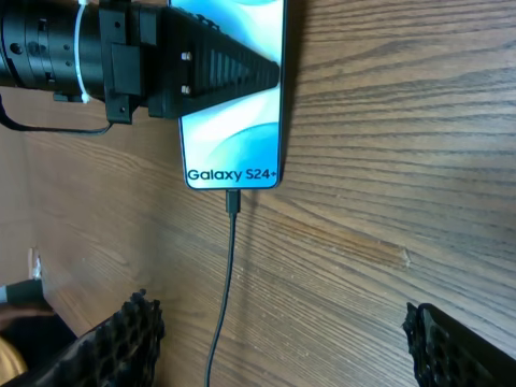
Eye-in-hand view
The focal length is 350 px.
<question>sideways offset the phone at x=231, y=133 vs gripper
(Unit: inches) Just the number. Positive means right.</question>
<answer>-1.8</answer>
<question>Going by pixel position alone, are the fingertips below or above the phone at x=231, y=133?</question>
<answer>below</answer>
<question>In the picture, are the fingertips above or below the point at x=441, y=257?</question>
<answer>below</answer>
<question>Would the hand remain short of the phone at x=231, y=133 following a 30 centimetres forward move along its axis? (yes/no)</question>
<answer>no</answer>
